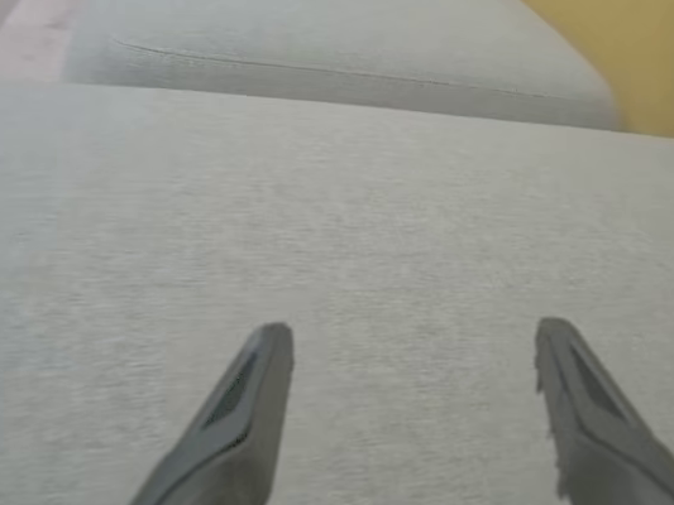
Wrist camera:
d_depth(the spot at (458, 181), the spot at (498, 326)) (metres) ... 0.09
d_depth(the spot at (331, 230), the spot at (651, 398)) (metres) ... 0.06
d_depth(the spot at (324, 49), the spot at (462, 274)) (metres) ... 0.32
